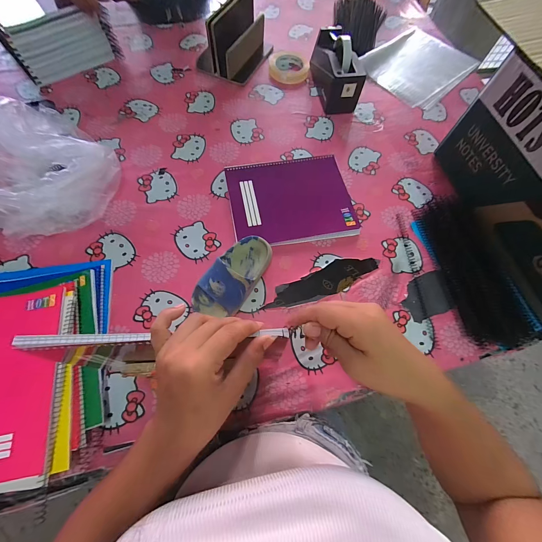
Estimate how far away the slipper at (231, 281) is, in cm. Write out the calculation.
Edges: (258, 236), (205, 314)
Real size across the view ≈ 16.4 cm
Apparent size = √((258 - 205)² + (314 - 236)²) = 94 px
Focal length ≈ 260 px
Depth = focal length · real size / apparent size = 260 · 16.4 / 94 = 45.4 cm
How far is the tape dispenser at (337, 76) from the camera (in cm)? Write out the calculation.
Edges: (321, 28), (352, 112)
Real size across the view ≈ 22.1 cm
Apparent size = √((352 - 321)² + (112 - 28)²) = 90 px
Depth = focal length · real size / apparent size = 260 · 22.1 / 90 = 63.8 cm
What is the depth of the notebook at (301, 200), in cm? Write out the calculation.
Edges: (230, 209), (349, 195)
Real size across the view ≈ 25.2 cm
Apparent size = √((349 - 230)² + (209 - 195)²) = 120 px
Depth = focal length · real size / apparent size = 260 · 25.2 / 120 = 54.6 cm
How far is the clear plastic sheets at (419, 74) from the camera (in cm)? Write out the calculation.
Edges: (359, 60), (479, 62)
Real size across the view ≈ 35.3 cm
Apparent size = √((479 - 359)² + (62 - 60)²) = 120 px
Depth = focal length · real size / apparent size = 260 · 35.3 / 120 = 76.5 cm
